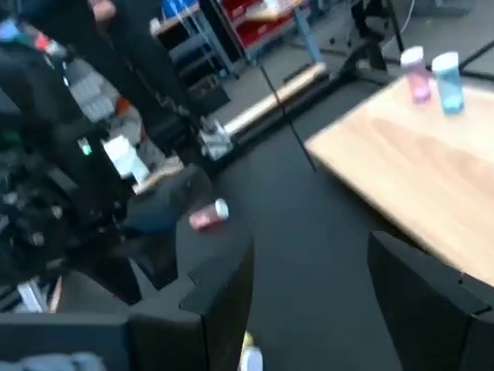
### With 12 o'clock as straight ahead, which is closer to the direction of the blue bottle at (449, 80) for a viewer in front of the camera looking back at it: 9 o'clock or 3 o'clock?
9 o'clock

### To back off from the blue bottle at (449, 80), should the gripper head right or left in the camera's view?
left

